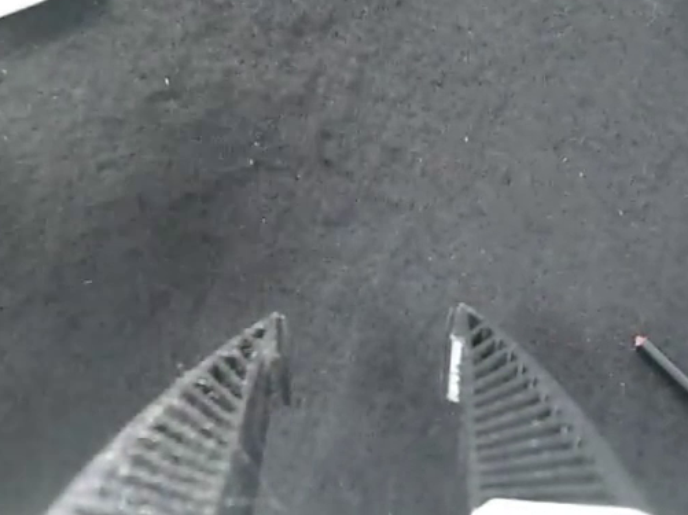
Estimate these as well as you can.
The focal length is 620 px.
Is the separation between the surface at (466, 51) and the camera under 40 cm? yes
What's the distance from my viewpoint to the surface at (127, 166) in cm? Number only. 16.8
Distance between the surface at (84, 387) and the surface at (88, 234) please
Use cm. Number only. 3.9
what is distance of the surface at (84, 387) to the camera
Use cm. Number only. 15.6
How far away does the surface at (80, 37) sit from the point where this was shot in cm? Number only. 17.6
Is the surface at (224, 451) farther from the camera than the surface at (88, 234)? no
